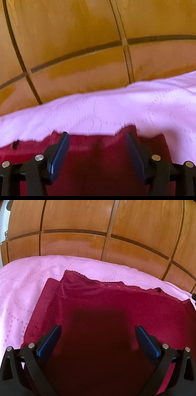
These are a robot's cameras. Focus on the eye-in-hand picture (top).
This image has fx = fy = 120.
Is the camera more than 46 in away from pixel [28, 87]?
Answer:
No.
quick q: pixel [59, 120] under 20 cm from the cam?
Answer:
No.
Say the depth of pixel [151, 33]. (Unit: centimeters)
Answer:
About 34.1 cm.
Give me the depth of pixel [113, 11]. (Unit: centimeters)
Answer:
About 31.9 cm.
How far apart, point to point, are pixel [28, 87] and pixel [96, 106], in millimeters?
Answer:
About 354 mm.
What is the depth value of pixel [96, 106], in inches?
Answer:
About 12.3 in.
